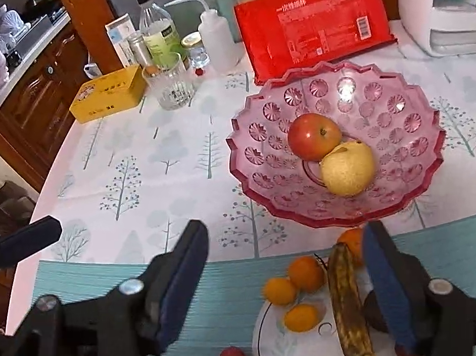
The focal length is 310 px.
The real-world width of the yellow fruit @ (349, 167) is close to 6.6 centimeters.
The z-distance from the camera to the pink dish is 44.2 centimeters.
The distance between the lens and the yellow fruit @ (349, 167) is 34.8 centimeters.
